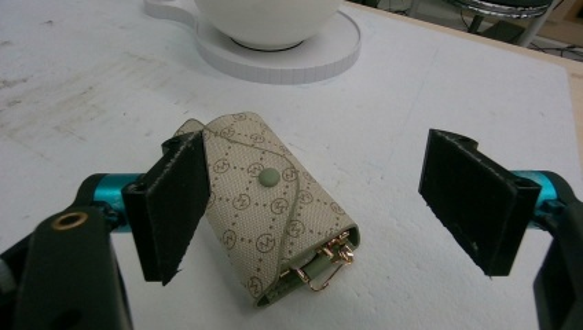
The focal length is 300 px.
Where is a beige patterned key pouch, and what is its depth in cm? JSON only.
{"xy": [286, 233], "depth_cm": 12.8}
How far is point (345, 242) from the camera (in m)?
0.15
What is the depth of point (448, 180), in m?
0.09
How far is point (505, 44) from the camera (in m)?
0.39
